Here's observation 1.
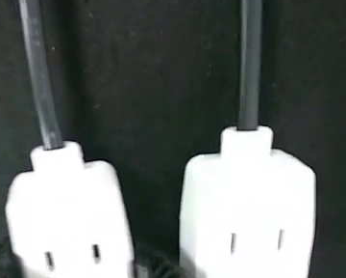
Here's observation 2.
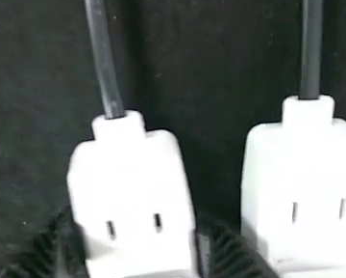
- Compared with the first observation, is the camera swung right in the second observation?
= no
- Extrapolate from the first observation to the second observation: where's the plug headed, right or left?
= right
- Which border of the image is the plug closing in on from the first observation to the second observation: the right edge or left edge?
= right edge
